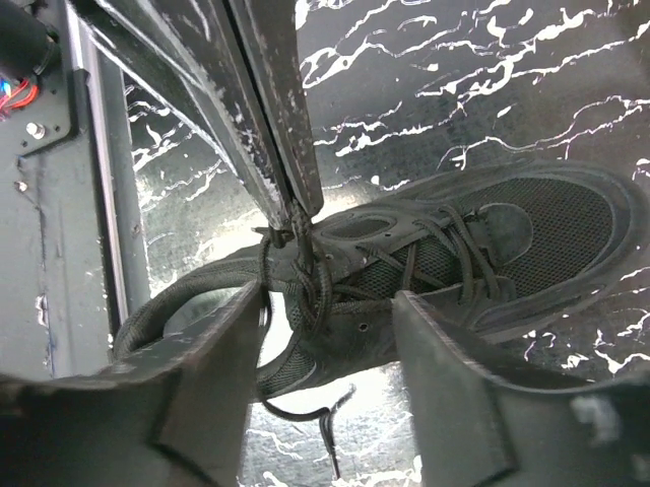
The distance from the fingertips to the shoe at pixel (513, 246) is 9 centimeters.
